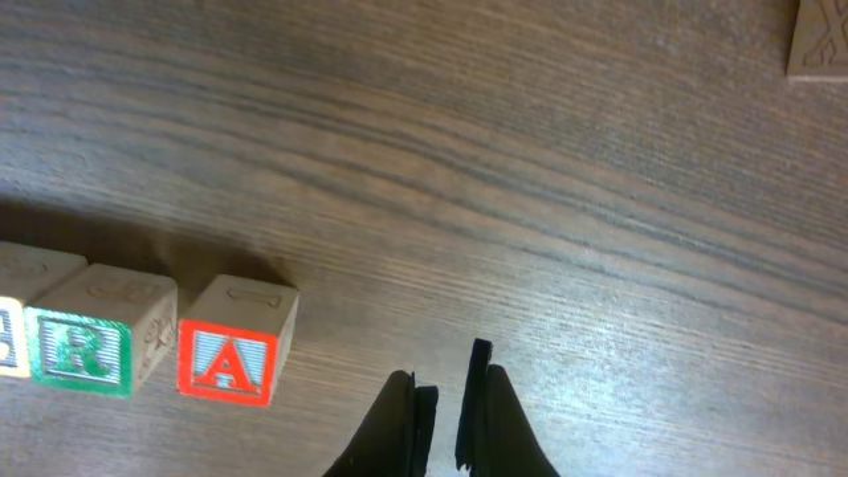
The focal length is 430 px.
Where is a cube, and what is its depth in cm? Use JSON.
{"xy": [36, 269], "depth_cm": 13.9}
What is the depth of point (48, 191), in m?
0.142
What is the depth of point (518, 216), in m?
0.154
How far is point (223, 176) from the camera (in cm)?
14.3
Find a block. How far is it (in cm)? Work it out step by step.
Pixel: (236, 325)
Endpoints: (222, 400), (245, 278)
Apparent size = √((245 - 222)² + (400 - 278)²) = 124 px
Actual size ≈ 4.2 cm
Depth = focal length × actual size / apparent size = 430 × 4.2 / 124 = 14.6 cm
